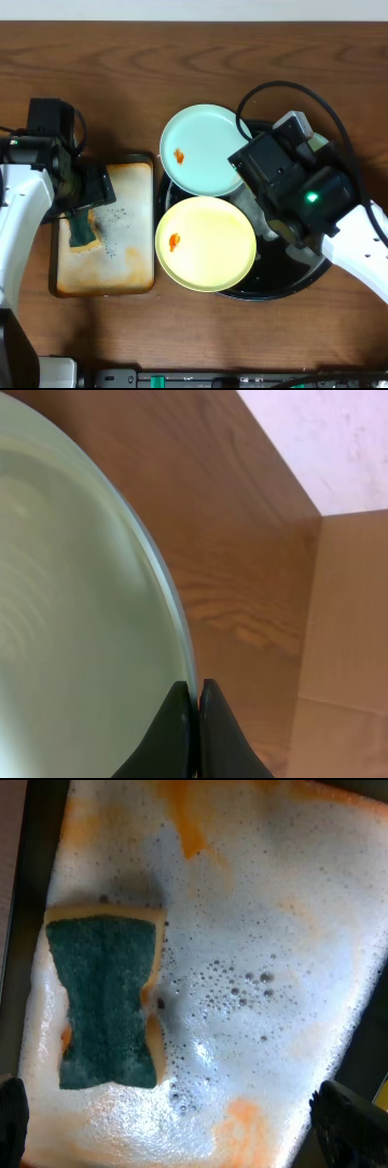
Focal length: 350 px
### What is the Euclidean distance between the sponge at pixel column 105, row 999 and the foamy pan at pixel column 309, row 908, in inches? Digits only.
4.4

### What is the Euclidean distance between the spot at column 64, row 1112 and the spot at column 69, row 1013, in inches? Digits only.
3.1

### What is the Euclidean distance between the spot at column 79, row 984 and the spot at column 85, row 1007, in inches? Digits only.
0.5

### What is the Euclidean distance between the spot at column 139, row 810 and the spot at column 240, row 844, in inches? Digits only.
2.0

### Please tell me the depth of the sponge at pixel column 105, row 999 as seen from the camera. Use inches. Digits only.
6.5

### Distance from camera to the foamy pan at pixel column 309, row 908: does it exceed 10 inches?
no

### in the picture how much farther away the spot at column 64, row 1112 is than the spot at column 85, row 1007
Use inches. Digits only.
1.6

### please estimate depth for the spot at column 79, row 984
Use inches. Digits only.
6.3

